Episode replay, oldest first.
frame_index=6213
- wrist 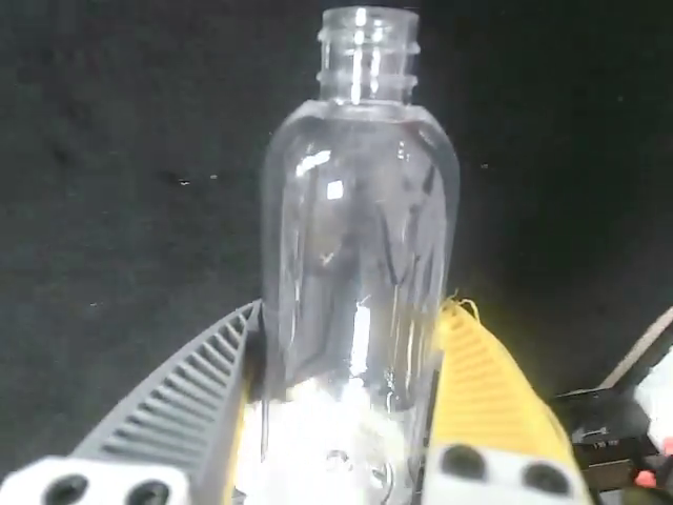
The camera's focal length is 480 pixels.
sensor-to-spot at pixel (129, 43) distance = 17.7 centimetres.
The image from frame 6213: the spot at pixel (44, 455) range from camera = 28.6 centimetres.
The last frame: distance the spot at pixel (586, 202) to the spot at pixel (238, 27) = 15.9 centimetres.
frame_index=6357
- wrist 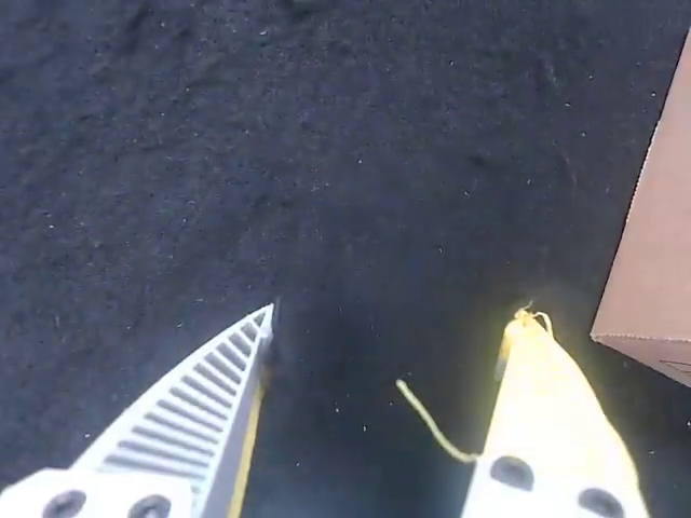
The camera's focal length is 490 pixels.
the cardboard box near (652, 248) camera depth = 18.6 centimetres.
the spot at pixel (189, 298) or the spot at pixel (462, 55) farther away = The spot at pixel (462, 55).
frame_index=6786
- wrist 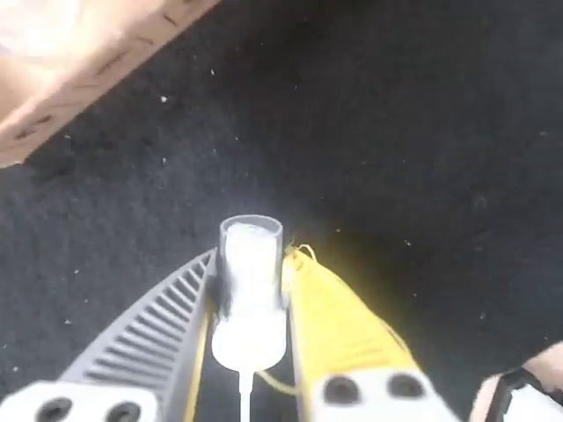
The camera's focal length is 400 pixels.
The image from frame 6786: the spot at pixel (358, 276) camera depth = 18.6 centimetres.
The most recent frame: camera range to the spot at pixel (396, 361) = 8.3 centimetres.
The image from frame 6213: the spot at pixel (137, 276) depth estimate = 22.5 centimetres.
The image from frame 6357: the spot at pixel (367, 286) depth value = 18.1 centimetres.
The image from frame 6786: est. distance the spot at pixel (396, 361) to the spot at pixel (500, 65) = 13.7 centimetres.
